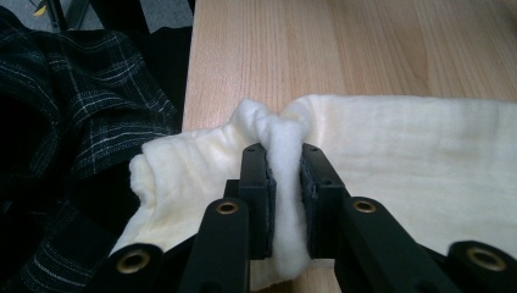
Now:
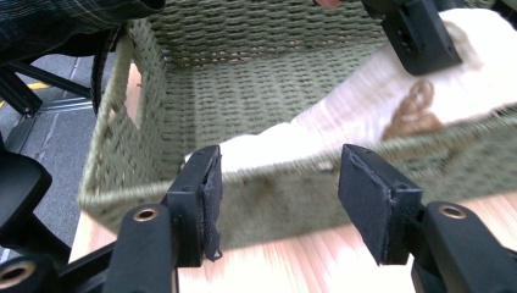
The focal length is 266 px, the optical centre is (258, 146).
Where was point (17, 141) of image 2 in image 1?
[76, 16]
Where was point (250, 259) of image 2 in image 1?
out of view
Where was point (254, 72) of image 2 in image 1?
out of view
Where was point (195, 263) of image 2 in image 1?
on the gripper
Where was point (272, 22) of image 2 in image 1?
out of view
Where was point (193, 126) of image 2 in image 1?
out of view
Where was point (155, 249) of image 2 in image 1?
on the gripper
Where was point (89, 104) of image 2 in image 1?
out of view
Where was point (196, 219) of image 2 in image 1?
on the gripper
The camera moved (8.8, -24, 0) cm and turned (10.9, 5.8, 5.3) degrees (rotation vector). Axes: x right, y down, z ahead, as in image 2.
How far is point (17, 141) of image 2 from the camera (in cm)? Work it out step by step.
Match in image 1: (76, 16)
Lens distortion: small
Corrected for the turn = (76, 16) rotated by (-10.9, -5.8, -5.3) degrees = (38, 85)
Parallax in y = 85 - 141 = -56 px
Pixels from centre = 85 - 146 = -61 px
Depth = (focal length * move down - pixels from centre * move ahead) / parallax = (266 * (-24) - (-61) * 0) / (-56) = (-6384 - 0) / (-56) = -6384 / (-56) = 114.0 cm
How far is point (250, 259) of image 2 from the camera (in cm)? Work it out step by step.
Match in image 1: out of view, so can't triangulate
Depth by eye ≈ 23.1 cm
